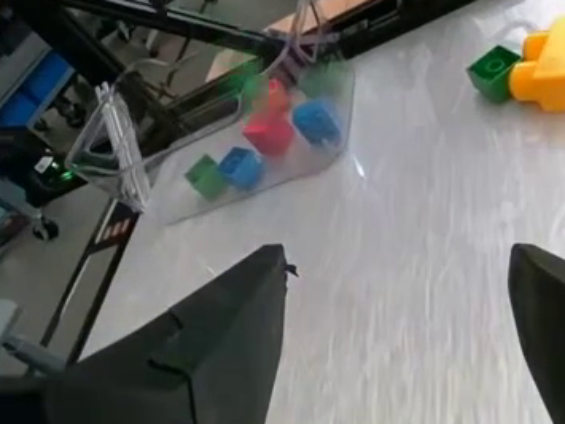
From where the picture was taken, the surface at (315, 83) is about 43.6 centimetres away.
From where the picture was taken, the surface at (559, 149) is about 31.1 centimetres away.
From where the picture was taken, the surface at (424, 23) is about 49.8 centimetres away.
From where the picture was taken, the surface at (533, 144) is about 32.6 centimetres away.
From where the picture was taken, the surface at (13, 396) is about 3.8 centimetres away.
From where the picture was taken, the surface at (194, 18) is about 55.7 centimetres away.
